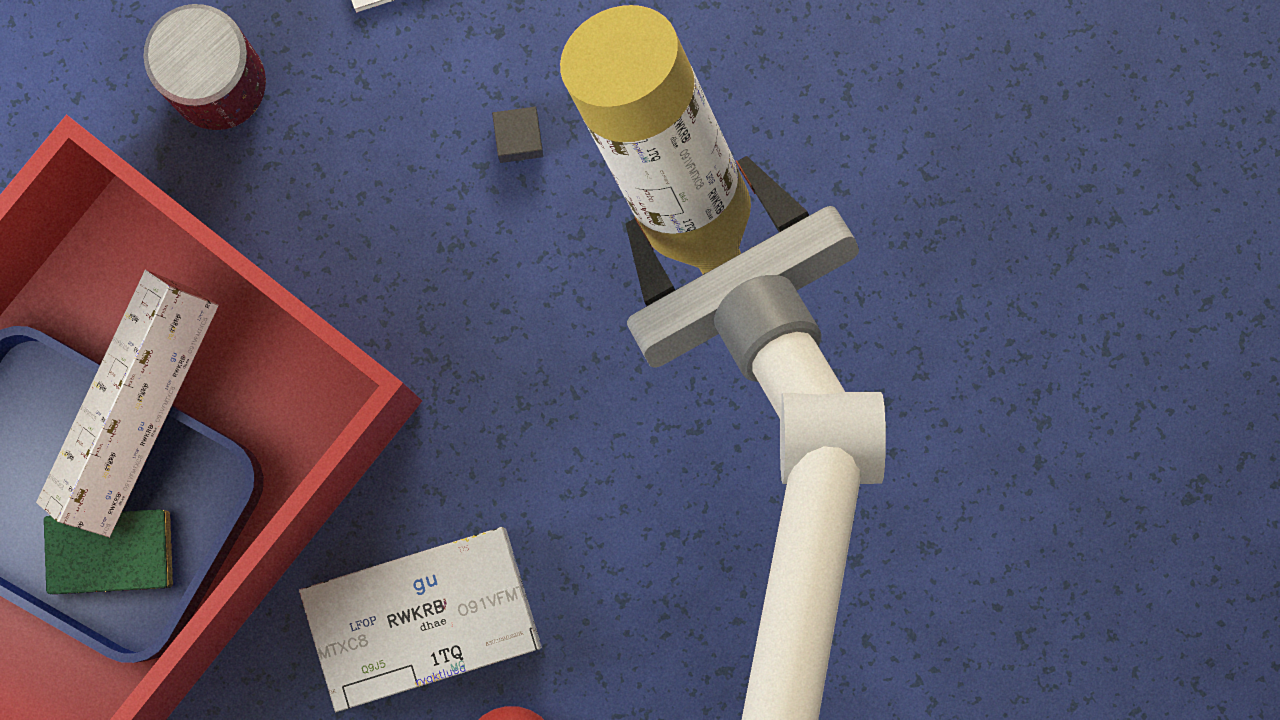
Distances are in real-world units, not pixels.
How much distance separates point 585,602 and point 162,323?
0.375m

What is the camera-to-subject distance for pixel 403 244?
1.997 metres

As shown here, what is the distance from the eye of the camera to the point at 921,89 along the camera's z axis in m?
2.009

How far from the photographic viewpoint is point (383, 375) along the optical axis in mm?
1818

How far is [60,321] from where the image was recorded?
198.9 centimetres

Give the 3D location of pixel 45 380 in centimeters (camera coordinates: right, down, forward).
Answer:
(-44.6, 1.5, 198.2)

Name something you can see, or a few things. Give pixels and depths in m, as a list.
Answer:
- box (127, 404): 1.887 m
- cube (517, 134): 1.971 m

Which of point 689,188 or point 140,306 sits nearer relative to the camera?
point 689,188

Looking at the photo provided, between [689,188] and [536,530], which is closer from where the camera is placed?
[689,188]

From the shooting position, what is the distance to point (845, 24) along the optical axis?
6.604 ft

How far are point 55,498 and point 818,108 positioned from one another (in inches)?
25.04

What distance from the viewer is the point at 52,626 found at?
6.458 feet

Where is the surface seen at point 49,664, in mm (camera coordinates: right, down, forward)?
(-439, 226, 1966)

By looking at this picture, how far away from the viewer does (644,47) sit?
1.634m

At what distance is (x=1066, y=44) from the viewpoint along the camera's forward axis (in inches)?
79.21

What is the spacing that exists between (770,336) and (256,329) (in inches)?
19.61

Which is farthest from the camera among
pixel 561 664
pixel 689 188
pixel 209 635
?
pixel 561 664

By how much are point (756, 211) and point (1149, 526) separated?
378 mm
